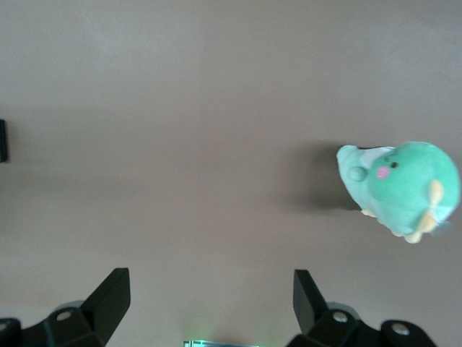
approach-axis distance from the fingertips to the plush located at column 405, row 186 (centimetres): 18
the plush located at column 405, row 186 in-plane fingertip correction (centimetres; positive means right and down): (22, -2)
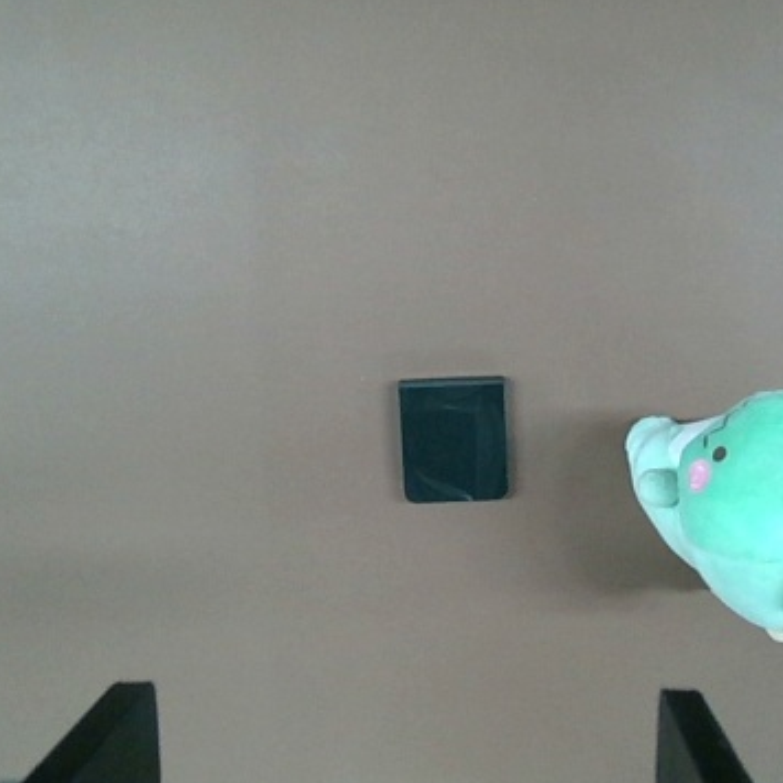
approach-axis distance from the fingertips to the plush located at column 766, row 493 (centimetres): 25
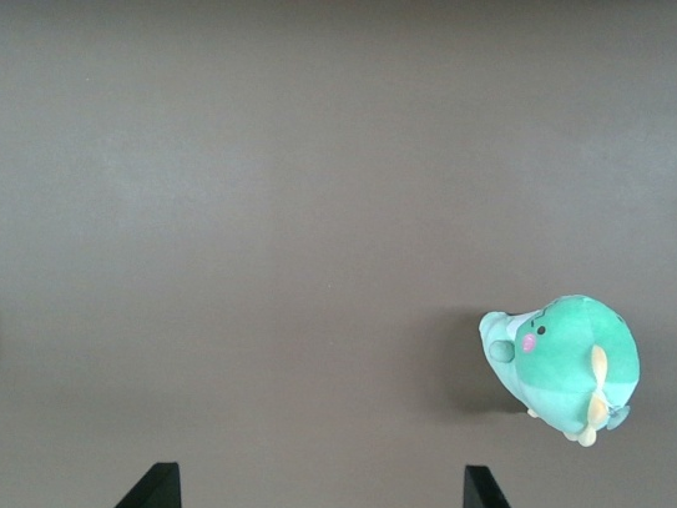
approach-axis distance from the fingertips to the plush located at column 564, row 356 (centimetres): 24
